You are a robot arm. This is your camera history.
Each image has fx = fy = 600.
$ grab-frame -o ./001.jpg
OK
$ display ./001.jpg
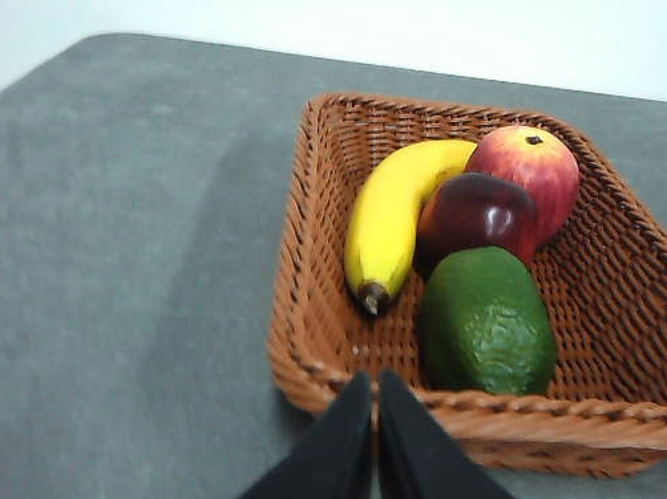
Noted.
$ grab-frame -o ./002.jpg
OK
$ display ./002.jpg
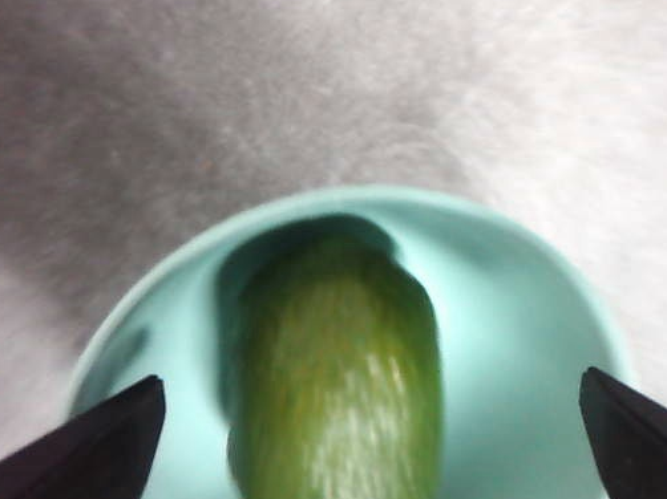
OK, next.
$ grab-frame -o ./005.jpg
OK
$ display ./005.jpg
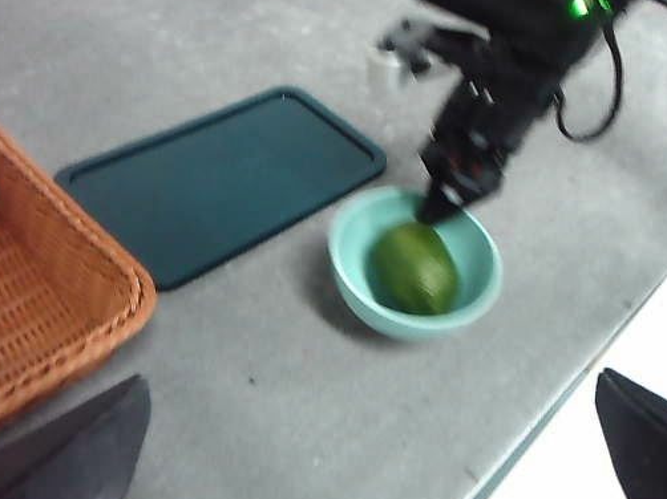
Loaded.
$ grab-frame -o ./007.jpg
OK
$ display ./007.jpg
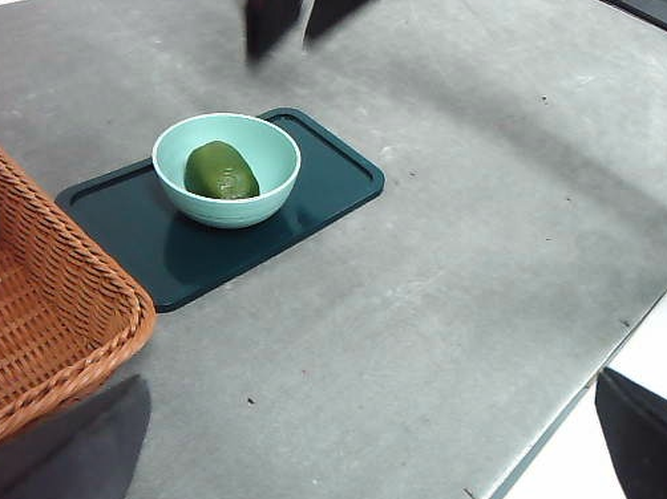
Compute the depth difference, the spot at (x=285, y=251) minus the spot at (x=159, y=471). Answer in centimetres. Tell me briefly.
It's 14.3 cm farther away.
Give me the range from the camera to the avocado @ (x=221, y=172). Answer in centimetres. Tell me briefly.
Roughly 52.1 cm from the viewpoint.
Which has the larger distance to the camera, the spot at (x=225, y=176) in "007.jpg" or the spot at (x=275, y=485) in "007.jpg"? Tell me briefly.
Looks like the spot at (x=225, y=176) in "007.jpg".
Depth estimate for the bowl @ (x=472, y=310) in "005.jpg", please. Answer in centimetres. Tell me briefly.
About 42.4 cm.
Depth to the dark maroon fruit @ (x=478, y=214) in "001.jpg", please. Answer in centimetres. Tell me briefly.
30.4 cm from the camera.
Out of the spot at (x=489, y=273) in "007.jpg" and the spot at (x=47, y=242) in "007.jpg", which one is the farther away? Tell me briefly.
The spot at (x=489, y=273) in "007.jpg" is further.
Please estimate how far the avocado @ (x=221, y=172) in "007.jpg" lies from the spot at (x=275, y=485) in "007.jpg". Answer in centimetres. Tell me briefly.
26.0 cm
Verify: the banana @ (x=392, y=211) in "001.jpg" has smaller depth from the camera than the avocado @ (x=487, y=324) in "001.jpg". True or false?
False
